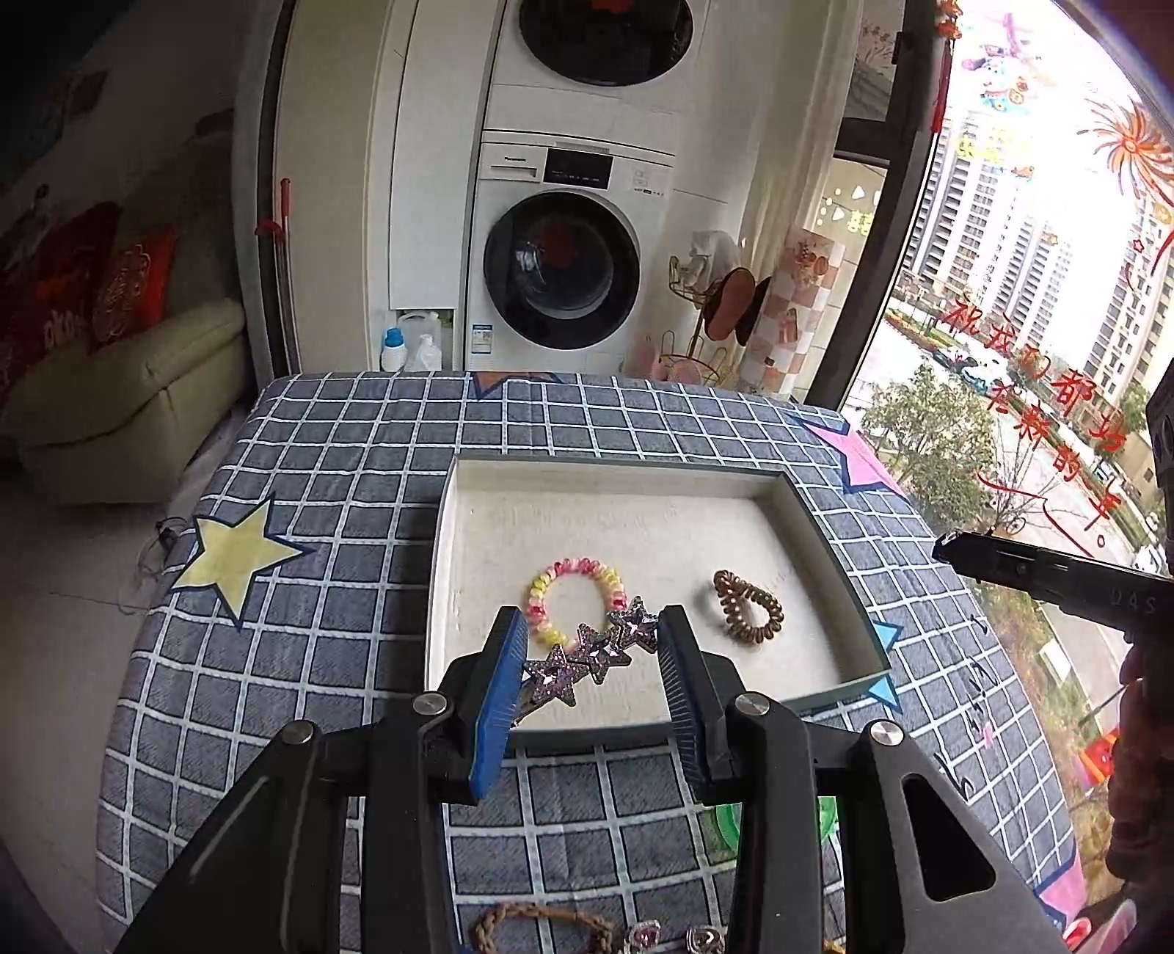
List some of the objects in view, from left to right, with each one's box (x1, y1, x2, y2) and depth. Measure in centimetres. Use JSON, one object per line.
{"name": "white plastic bottle", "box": [379, 327, 407, 372], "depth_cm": 125.1}
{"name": "white plastic bottle", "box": [406, 333, 442, 372], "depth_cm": 129.3}
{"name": "white rectangular tray", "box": [426, 452, 889, 730], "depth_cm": 35.5}
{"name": "white washing machine", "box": [464, 134, 671, 374], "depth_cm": 113.2}
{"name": "pink yellow beaded bracelet", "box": [525, 558, 627, 646], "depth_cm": 27.2}
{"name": "brown slipper", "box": [701, 268, 756, 341], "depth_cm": 119.8}
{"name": "brown coiled hair tie", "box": [713, 570, 784, 644], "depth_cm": 30.6}

